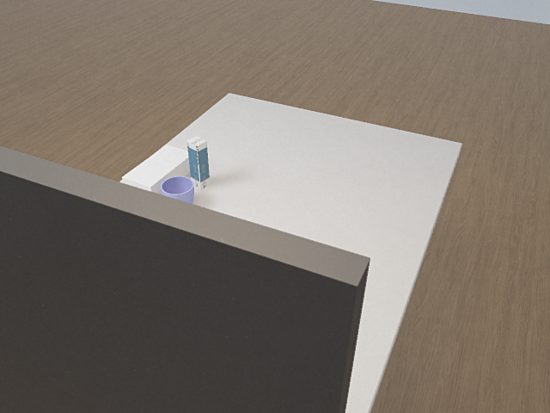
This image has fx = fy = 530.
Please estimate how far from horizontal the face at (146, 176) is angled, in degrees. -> 0
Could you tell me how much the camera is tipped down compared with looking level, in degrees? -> 37
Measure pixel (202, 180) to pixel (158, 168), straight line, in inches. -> 3.7
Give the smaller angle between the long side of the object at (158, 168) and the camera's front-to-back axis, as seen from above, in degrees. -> 28
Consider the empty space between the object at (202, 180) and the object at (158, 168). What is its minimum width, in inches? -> 1.2
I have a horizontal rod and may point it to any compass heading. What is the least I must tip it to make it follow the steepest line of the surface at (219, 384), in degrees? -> 90
